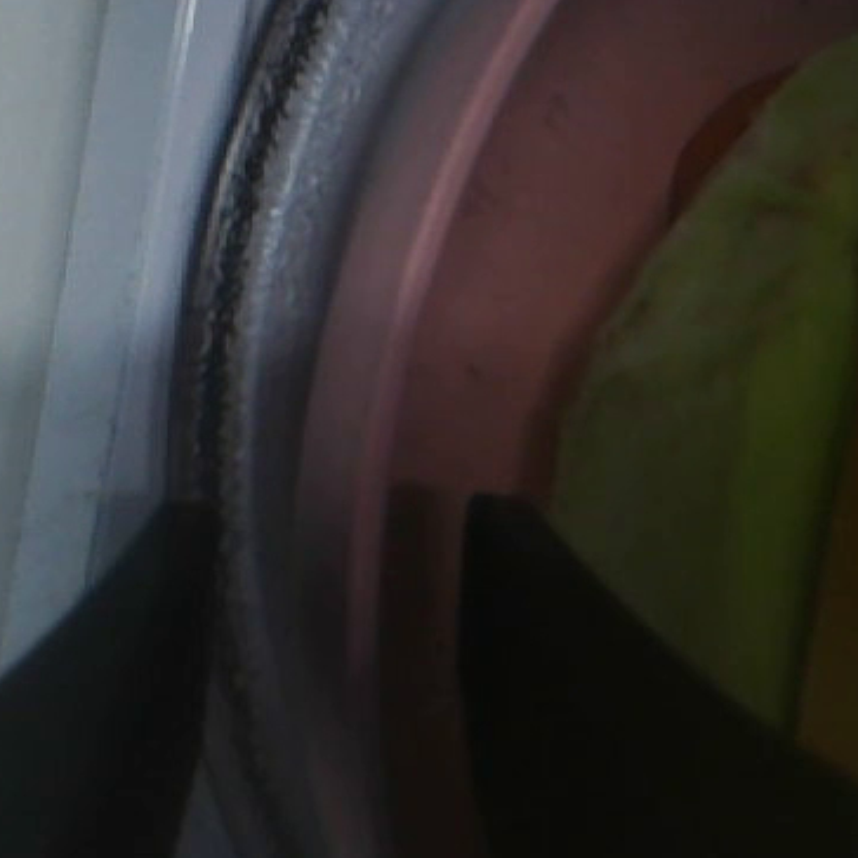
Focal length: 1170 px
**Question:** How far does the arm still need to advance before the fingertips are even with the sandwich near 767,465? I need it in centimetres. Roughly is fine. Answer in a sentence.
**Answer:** The gripper's remaining advance to be level with the sandwich near 767,465 is 3 centimetres.

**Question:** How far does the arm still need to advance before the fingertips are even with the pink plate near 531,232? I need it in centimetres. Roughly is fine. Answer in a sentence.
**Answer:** The gripper's remaining advance to be level with the pink plate near 531,232 is 4 centimetres.

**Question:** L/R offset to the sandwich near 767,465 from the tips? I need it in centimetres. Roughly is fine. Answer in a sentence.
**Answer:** Measured left/right from the fingertips, the sandwich near 767,465 sits 6 centimetres to the right.

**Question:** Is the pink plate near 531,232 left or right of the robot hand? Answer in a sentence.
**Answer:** Relative to my fingers, the pink plate near 531,232 is on my right.

